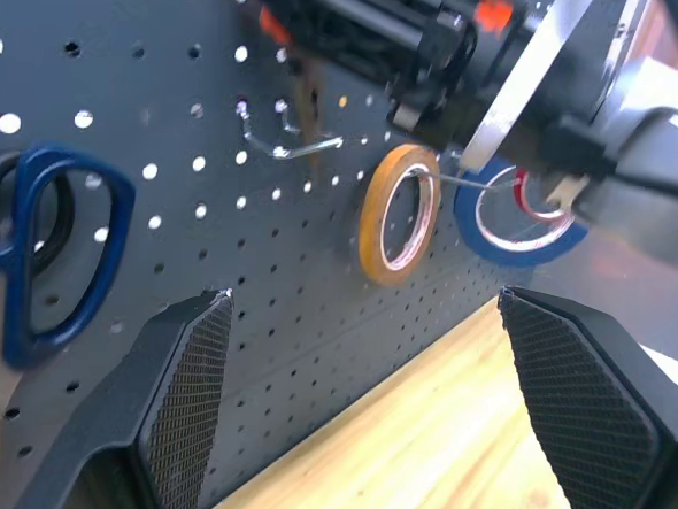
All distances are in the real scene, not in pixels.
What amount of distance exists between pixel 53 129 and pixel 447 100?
138 mm

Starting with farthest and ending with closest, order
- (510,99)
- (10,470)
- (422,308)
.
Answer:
(422,308) → (10,470) → (510,99)

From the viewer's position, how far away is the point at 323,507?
32.7 cm

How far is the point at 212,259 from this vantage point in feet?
0.759

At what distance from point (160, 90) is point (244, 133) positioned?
0.046 meters

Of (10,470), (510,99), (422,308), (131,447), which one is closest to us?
(131,447)

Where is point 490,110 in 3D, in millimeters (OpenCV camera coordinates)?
(49, -46, 147)

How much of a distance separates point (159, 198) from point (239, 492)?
0.780 feet

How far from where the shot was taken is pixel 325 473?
0.351 meters

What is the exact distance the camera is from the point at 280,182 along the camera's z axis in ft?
0.808

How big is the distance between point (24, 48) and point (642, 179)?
0.206m

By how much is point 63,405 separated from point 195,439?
0.532ft

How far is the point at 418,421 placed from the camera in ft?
1.357

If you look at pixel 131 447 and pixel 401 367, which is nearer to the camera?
pixel 131 447

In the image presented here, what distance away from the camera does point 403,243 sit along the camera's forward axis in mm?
362

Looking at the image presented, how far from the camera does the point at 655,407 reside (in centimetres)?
6.1

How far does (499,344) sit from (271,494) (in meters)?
0.319

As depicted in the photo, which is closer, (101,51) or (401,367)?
(101,51)

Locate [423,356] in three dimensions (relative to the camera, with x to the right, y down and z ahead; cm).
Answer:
(9.1, 11.1, 49.3)

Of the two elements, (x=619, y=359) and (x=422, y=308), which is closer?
(x=619, y=359)

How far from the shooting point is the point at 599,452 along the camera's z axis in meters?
0.070

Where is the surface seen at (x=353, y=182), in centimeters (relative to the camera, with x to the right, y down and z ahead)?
(0.9, -4.7, 29.6)

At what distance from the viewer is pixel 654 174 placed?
151mm
